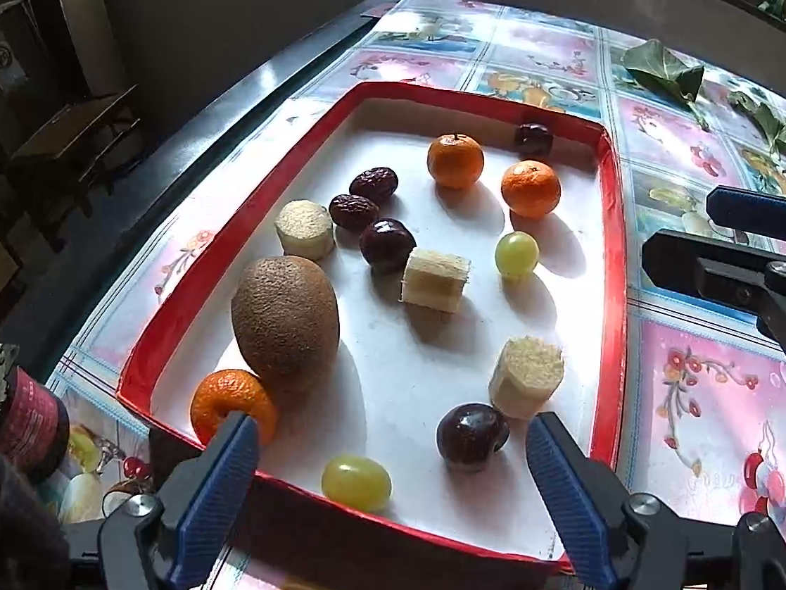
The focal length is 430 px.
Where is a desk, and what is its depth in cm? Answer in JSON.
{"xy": [708, 388], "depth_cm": 18.4}
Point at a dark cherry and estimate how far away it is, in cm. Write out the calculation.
Pixel: (471, 434)
Edges: (443, 459), (497, 409)
Apparent size = √((497 - 443)² + (459 - 409)²) = 74 px
Real size ≈ 2.8 cm
Distance from the camera = focal length × real size / apparent size = 430 × 2.8 / 74 = 16.3 cm
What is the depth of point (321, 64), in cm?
42.0
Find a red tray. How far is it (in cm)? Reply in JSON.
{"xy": [609, 276], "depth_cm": 20.9}
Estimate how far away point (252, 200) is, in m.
0.24
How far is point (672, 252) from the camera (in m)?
0.12
